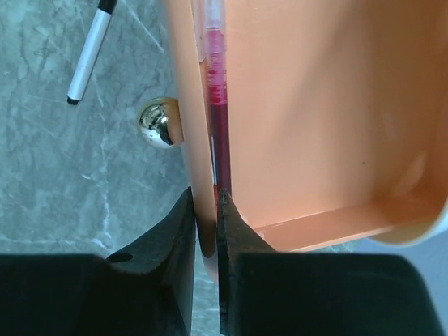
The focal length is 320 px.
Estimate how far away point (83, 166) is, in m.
0.35
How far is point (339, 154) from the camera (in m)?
0.21
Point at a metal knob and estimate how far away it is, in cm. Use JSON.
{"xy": [159, 123], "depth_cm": 14.5}
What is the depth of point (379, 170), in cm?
22.3
